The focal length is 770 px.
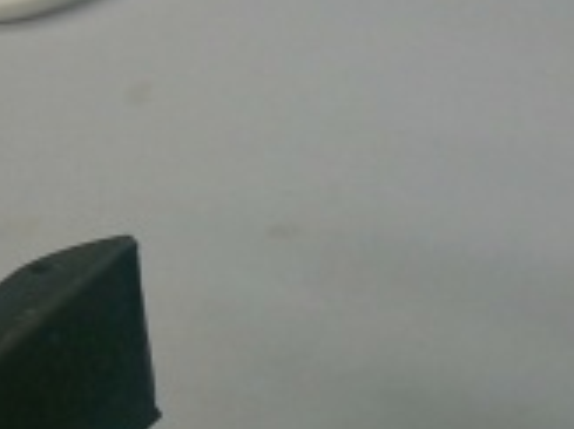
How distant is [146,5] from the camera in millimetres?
218

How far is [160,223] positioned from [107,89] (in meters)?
0.046

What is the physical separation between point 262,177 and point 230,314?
0.034 metres

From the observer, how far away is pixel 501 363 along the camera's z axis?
0.444 feet

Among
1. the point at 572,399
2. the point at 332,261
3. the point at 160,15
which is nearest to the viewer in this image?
the point at 572,399

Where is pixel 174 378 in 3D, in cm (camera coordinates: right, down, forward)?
(-2.0, 3.0, 15.0)

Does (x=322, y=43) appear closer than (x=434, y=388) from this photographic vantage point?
No

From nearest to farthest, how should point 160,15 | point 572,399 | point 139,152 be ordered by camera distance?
1. point 572,399
2. point 139,152
3. point 160,15

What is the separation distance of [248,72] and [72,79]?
0.045 meters

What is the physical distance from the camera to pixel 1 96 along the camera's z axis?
20.7 centimetres

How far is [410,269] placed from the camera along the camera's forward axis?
15.1 cm

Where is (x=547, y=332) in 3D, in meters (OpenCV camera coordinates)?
(0.048, 0.022, 0.137)

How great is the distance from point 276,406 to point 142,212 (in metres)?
0.056

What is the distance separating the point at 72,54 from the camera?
211mm

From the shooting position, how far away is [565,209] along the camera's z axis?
151 mm

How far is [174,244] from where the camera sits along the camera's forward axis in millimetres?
168

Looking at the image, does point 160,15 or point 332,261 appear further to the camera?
point 160,15

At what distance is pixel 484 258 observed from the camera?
149 mm

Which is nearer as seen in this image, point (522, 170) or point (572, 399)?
point (572, 399)

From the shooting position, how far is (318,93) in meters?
0.184

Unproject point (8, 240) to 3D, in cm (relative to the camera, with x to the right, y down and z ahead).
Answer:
(-5.8, 0.6, 17.8)

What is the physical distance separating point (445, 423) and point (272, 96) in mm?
90

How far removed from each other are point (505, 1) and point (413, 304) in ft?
0.295
